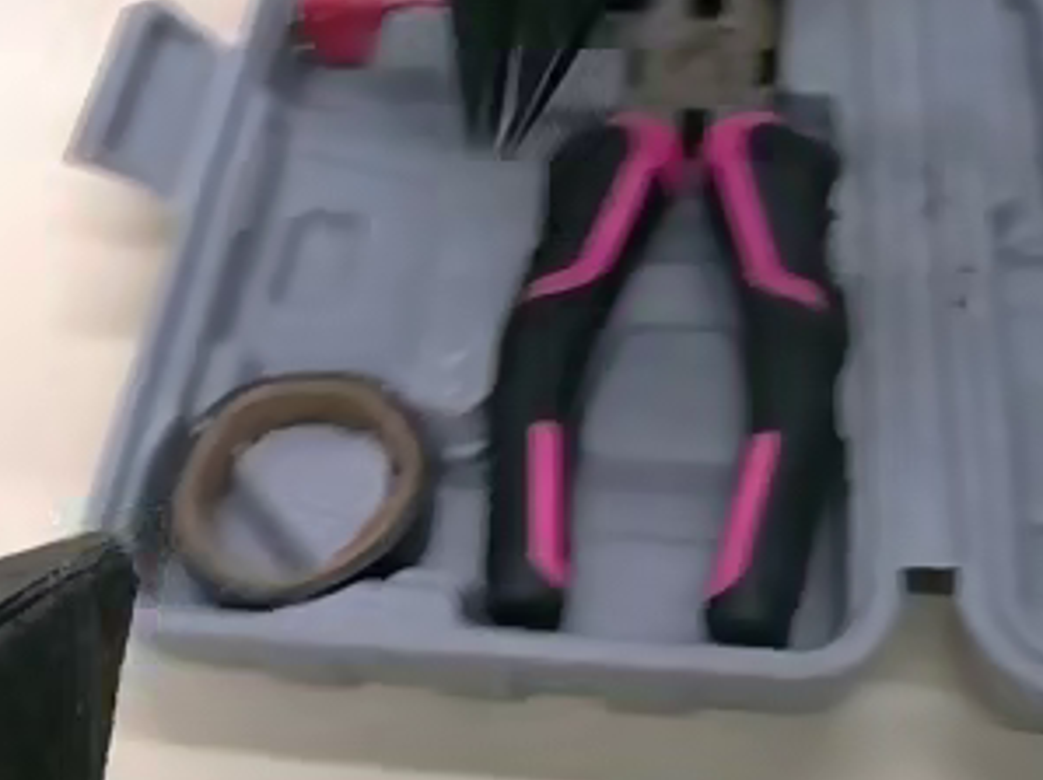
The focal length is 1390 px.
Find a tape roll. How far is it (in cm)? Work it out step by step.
Pixel: (348, 403)
Endpoints: (166, 491), (432, 491)
Size in pixels = 432 - 166 = 266 px
Physical size ≈ 4.2 cm
Depth = focal length × physical size / size in pixels = 1390 × 4.2 / 266 = 21.9 cm
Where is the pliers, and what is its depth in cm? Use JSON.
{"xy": [698, 117], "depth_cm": 24.7}
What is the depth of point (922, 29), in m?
0.25
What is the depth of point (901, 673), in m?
0.20
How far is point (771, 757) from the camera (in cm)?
19.7
